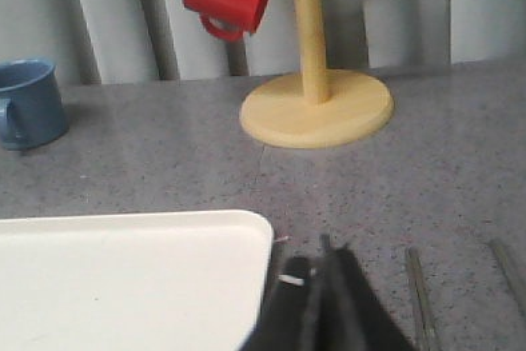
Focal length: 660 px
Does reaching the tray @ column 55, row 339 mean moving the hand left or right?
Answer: left
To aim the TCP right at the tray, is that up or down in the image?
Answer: down
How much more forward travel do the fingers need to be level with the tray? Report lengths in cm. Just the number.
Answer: 23.1
